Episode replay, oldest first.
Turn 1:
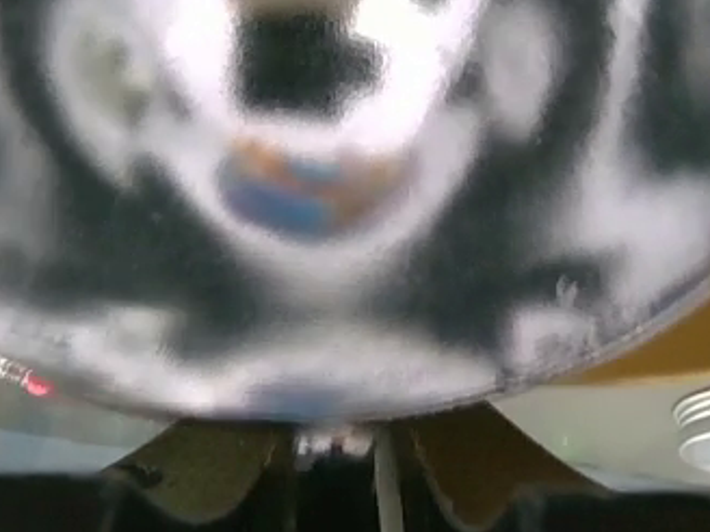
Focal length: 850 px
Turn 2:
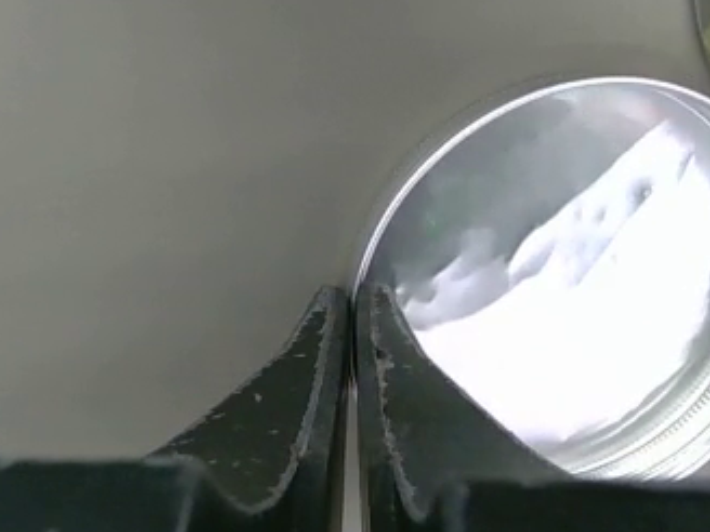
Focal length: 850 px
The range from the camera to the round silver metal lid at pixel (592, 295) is 6.1 inches.
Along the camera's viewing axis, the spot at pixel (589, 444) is 6.6 inches out.
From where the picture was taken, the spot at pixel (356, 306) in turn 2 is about 5.4 inches away.
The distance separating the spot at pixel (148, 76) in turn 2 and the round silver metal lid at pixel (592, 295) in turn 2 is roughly 3.4 inches.
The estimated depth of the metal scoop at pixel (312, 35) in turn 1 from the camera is 2.4 inches.
